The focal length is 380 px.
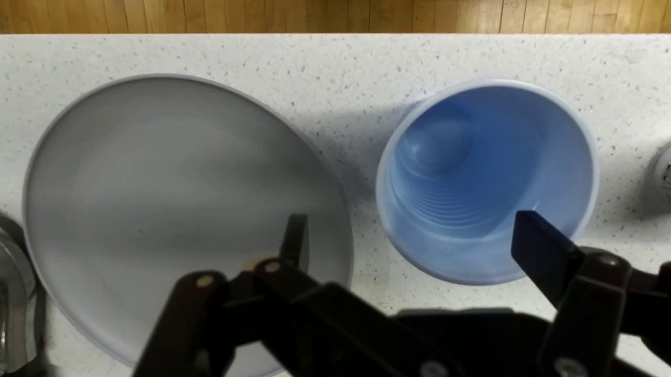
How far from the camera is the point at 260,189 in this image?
296 millimetres

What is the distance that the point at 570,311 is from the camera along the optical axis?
0.283 feet

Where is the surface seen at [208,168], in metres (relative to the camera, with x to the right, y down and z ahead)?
(-0.099, -0.016, 0.294)

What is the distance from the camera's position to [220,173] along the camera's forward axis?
29.5 cm

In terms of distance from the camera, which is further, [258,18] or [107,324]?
[258,18]

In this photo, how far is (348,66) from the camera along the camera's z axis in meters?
0.269

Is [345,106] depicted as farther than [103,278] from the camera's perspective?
No

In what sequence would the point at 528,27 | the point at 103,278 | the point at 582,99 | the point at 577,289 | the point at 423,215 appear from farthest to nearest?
the point at 528,27, the point at 103,278, the point at 582,99, the point at 423,215, the point at 577,289

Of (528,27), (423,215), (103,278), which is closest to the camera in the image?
(423,215)

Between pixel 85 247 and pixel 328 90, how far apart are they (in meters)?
0.238

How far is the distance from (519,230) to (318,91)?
172 mm

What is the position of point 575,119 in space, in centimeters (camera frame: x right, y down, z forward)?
(9.3, -2.7, 15.2)

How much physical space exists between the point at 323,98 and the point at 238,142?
0.071m

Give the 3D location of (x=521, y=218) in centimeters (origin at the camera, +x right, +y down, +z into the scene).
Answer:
(7.2, 1.2, 15.2)

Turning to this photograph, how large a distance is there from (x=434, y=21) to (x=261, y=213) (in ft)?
3.137

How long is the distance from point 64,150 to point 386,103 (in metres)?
0.241

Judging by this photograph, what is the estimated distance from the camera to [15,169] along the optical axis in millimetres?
307

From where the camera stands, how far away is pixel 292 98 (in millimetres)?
278

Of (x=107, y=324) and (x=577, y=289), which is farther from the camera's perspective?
(x=107, y=324)

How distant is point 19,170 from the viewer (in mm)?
308

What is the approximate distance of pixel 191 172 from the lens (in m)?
0.296

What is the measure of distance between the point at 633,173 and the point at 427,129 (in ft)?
0.498

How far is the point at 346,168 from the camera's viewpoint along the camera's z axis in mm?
290
